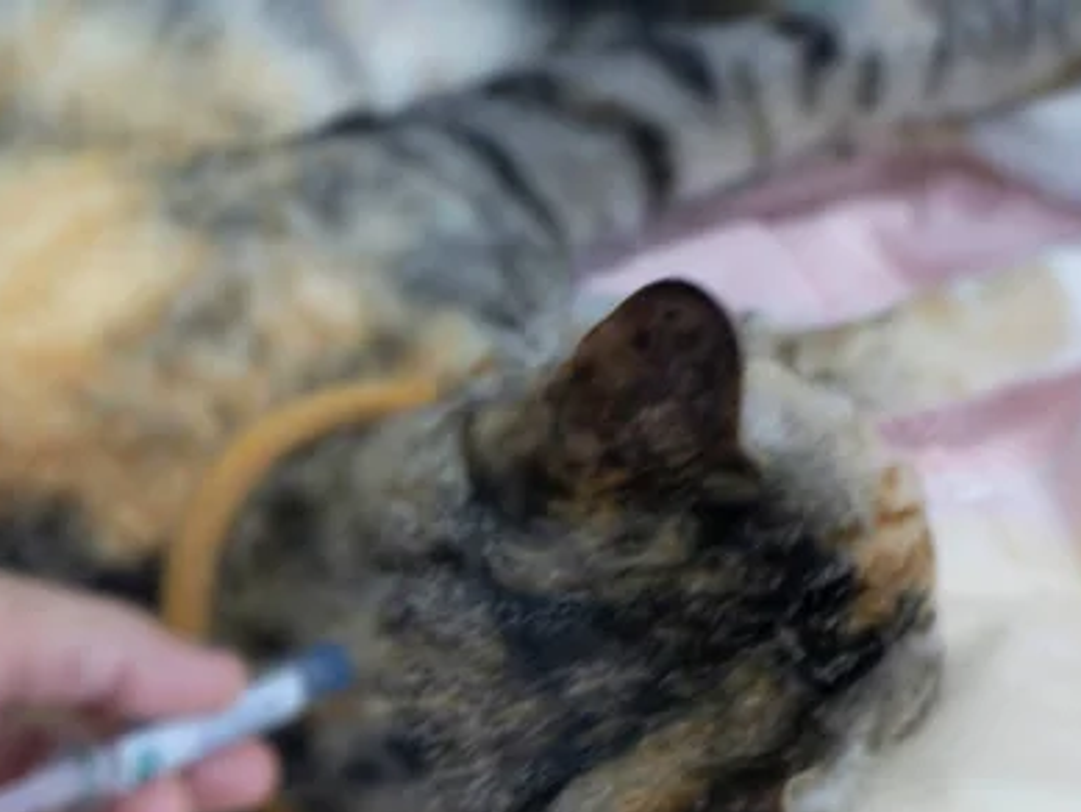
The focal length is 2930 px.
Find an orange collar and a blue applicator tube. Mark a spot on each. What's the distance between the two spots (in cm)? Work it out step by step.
Orange collar: pixel (251, 471), depth ≈ 47.9 cm
Blue applicator tube: pixel (143, 752), depth ≈ 41.8 cm
Offset in the image plane ≈ 4.3 cm
Depth offset = 47.9 - 41.8 = 6.1 cm
Total distance = √(offset in the image plane² + depth offset²) = √(4.3² + 6.1²) = 7.5 cm
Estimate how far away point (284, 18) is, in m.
0.581
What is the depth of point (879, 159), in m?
0.618
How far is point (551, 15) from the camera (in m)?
0.611
